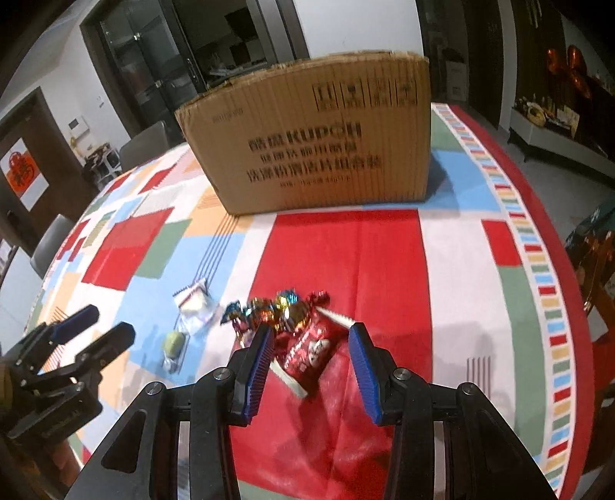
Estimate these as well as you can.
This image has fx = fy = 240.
distance from camera to pixel column 419, row 141? Answer in a sentence.
From where the picture was taken, pixel column 419, row 141 is about 17.0 centimetres away.
Compute the depth of pixel column 403, row 157 in camera coordinates. Answer in a sentence.
Pixel column 403, row 157 is at a depth of 18.7 centimetres.
Which is closer: pixel column 123, row 308, pixel column 402, row 160? Answer in a sentence.
The nearer to the camera, of pixel column 123, row 308 and pixel column 402, row 160, is pixel column 402, row 160.
Which lies at a shorter distance from the camera: pixel column 202, row 229 or pixel column 413, row 362? Answer in a sentence.
When pixel column 202, row 229 and pixel column 413, row 362 are compared by distance to the camera, the closer is pixel column 413, row 362.
How far does pixel column 253, row 256 lie from the point of view of this shot? Answer in a sentence.
The estimated depth of pixel column 253, row 256 from the camera is 24.0 centimetres.
Q: distance between pixel column 413, row 362 and pixel column 419, row 141? Answer in a sentence.
Pixel column 419, row 141 lies at a distance from pixel column 413, row 362 of about 17.8 centimetres.
